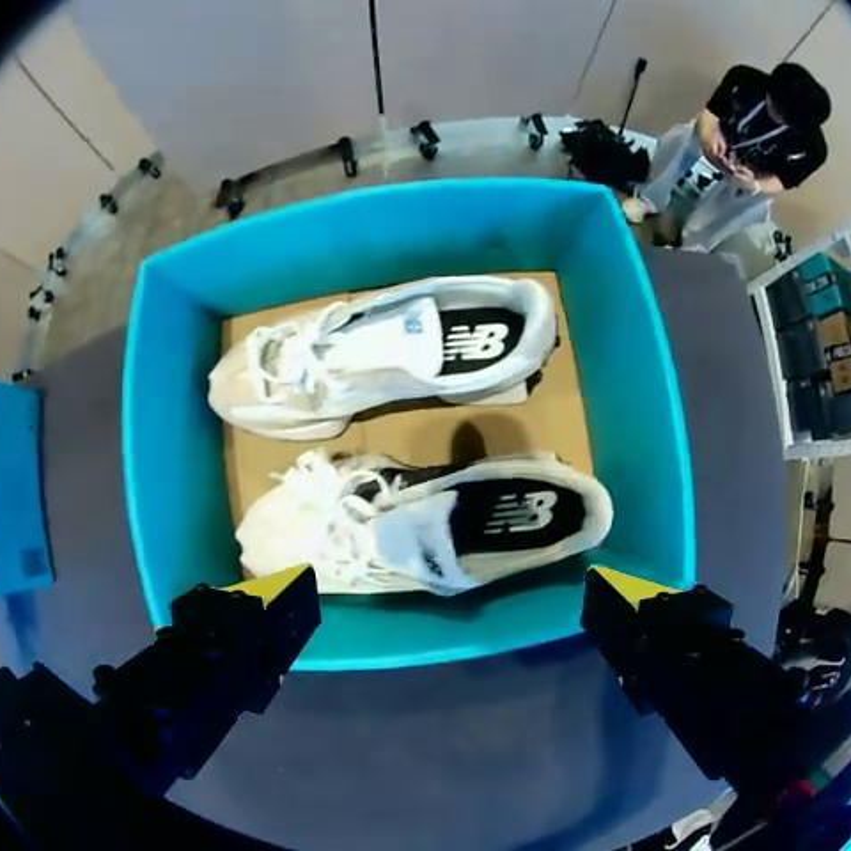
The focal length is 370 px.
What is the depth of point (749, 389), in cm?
36.8
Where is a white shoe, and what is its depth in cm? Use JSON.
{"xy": [637, 208], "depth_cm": 118.9}
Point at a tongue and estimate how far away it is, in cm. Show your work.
Pixel: (401, 337)
Edge pixels: (328, 338), (440, 338)
Size in pixels = 440 − 328 = 112 px
True size ≈ 7.6 cm
Distance = focal length × true size / size in pixels = 370 × 7.6 / 112 = 25.1 cm
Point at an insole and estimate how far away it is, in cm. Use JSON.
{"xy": [481, 335], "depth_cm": 29.7}
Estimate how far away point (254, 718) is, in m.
0.295
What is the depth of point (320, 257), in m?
0.270
